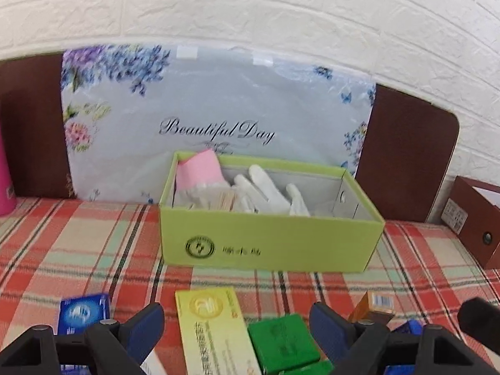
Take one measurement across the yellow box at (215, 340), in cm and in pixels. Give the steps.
True span: about 6.5 cm
Edge pixels: (182, 346), (249, 335)
Span in the image = sqrt((249 - 182)^2 + (346 - 335)^2) = 68 px
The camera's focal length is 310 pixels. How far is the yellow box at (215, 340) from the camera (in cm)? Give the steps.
Depth = focal length * true span / span in the image = 310 * 6.5 / 68 = 29.6 cm
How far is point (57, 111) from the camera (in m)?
0.394
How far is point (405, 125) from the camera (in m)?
0.450
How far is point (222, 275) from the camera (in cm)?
37.9
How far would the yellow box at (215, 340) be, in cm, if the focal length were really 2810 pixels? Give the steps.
Depth = focal length * true span / span in the image = 2810 * 6.5 / 68 = 268.6 cm
